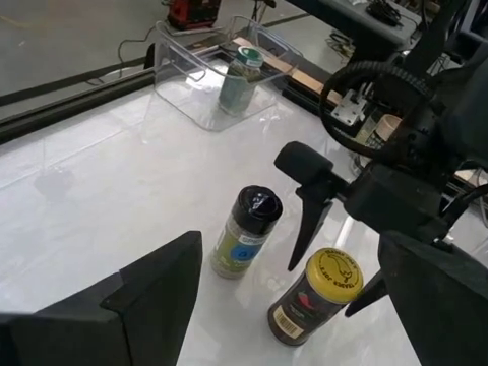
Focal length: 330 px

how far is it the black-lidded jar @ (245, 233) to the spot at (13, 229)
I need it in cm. Approx. 22.6 cm
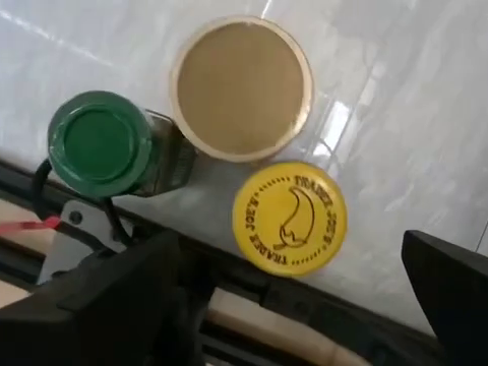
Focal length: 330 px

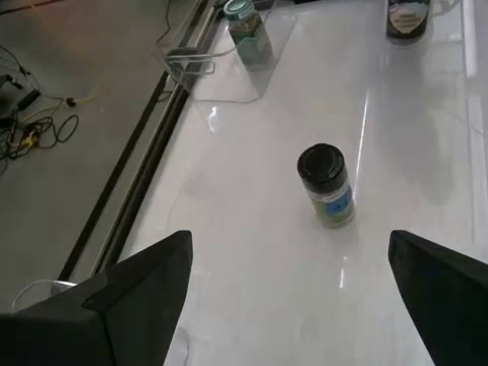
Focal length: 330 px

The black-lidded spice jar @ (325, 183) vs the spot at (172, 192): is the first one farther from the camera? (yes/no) No
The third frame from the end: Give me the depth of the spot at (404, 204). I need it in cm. Approx. 19.9 cm
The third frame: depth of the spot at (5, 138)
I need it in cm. Approx. 272.8 cm
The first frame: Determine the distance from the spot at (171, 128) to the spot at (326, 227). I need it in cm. Approx. 27.8 cm
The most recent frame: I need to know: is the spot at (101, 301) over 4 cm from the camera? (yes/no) Yes
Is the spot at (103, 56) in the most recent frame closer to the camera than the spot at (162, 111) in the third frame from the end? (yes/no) No
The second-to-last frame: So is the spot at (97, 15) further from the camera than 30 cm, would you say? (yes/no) No
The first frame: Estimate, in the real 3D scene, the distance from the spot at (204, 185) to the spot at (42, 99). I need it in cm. Approx. 178.5 cm
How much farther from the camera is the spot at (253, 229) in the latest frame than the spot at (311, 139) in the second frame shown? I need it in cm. 17.6 cm
